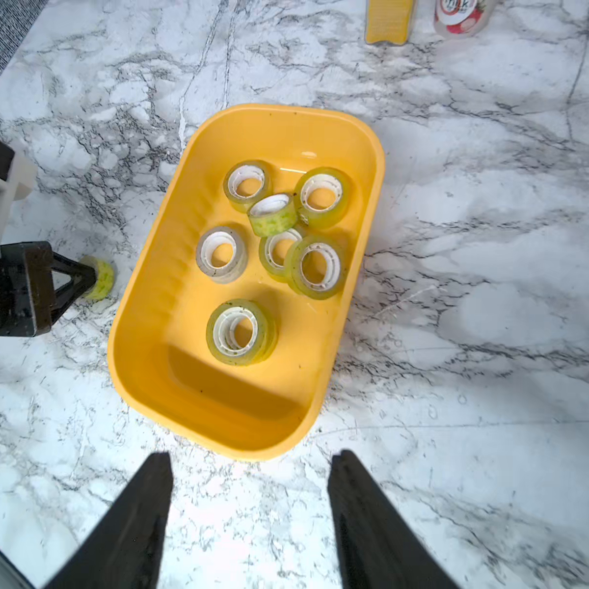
Horizontally, the yellow box seen at (x=147, y=306) is offset from the gripper to the left.
Along where the gripper points, the separation between its tips and the yellow box seen at (x=147, y=306) is 18.0 cm.
